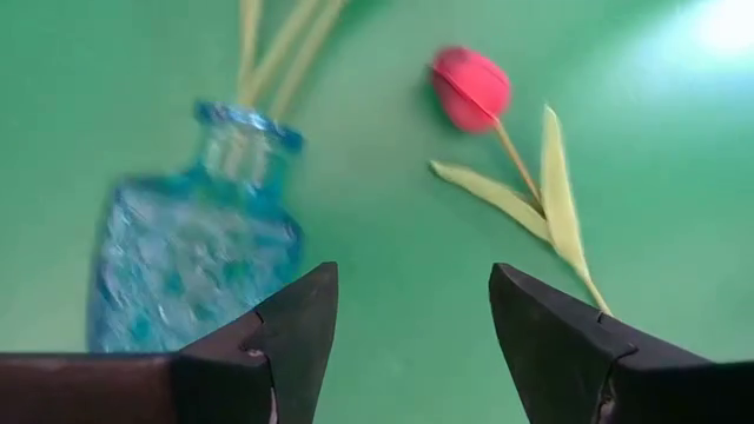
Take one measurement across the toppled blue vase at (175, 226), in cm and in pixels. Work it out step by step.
True size: about 9.7 cm
Edges: (100, 226), (299, 226)
Size in pixels = 299 - 100 = 199 px
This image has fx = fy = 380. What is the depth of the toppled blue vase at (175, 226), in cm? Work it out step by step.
Distance = focal length * true size / size in pixels = 380 * 9.7 / 199 = 18.5 cm
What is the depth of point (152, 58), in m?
0.19
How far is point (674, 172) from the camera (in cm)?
24.7
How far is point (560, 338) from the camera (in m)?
0.07
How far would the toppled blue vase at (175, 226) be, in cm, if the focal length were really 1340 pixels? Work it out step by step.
Distance = focal length * true size / size in pixels = 1340 * 9.7 / 199 = 65.3 cm
